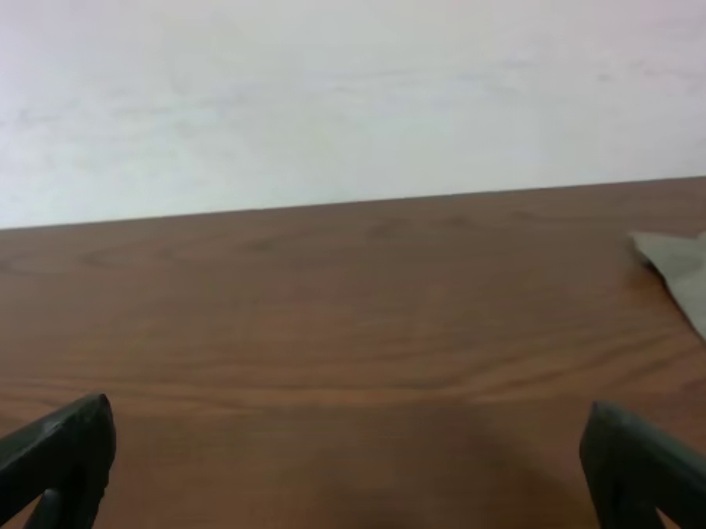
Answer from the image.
[request] Work out how far the point at x=374, y=451 is from the point at x=299, y=407.
A: 6.2 centimeters
B: 17.9 centimeters
C: 3.7 centimeters
D: 10.6 centimeters
[reply] A: 6.2 centimeters
[request] depth of the point at x=321, y=329
A: 21.8 centimeters
B: 39.5 centimeters
[reply] B: 39.5 centimeters
[request] i need the depth for the point at x=412, y=244
A: 27.1 centimeters
B: 50.5 centimeters
[reply] B: 50.5 centimeters
[request] Any idea how far the point at x=46, y=62 is from the point at x=655, y=153?
A: 17.4 centimeters
B: 8.5 centimeters
C: 35.5 centimeters
D: 72.6 centimeters
[reply] D: 72.6 centimeters
[request] I'd like the distance from the camera to the point at x=374, y=451.
A: 28.8 centimeters
B: 53.7 centimeters
C: 100.2 centimeters
[reply] A: 28.8 centimeters
